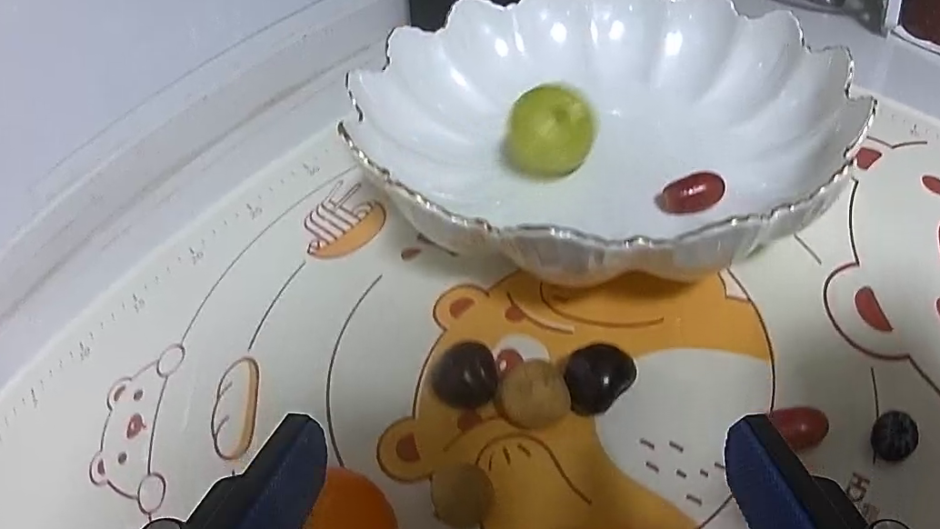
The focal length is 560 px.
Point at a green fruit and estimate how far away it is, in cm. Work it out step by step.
Position in the image: (550, 130)
Edge pixels: (534, 179), (565, 85)
Apparent span = sqrt((565 - 534)^2 + (179 - 85)^2) = 99 px
Actual span ≈ 5.5 cm
Depth = focal length * actual span / apparent span = 560 * 5.5 / 99 = 31.1 cm
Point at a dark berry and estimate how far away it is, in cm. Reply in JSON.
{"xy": [894, 434], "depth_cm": 17.4}
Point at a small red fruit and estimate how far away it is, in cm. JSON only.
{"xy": [695, 192], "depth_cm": 26.7}
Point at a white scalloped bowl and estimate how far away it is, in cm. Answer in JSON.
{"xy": [604, 77], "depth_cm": 37.7}
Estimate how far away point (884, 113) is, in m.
0.352
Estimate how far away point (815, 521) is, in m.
0.073
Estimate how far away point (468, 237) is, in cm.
21.7
